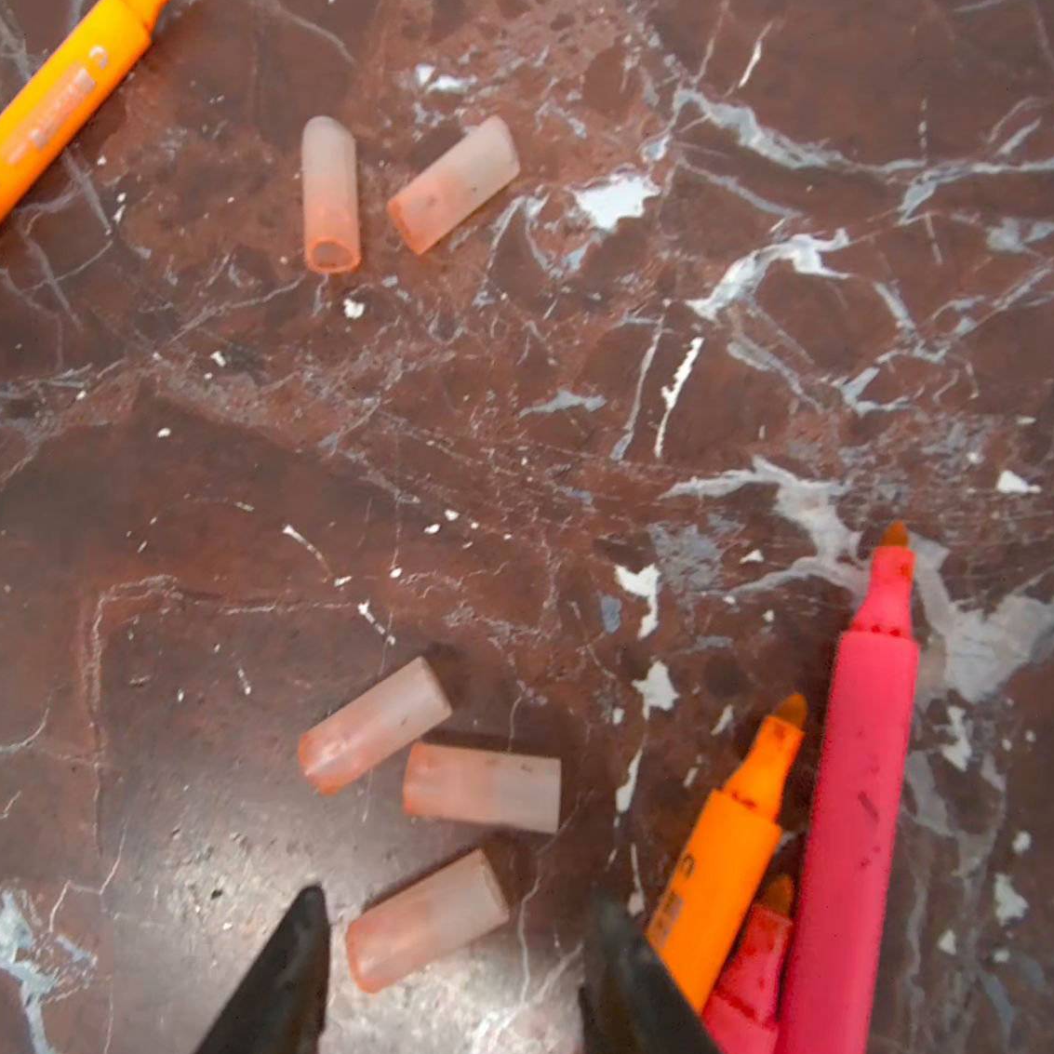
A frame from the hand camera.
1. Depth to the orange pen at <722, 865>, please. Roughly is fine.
0.13 meters
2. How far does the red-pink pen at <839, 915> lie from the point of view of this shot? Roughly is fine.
0.13 meters
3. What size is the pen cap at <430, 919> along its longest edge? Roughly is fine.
0.04 meters
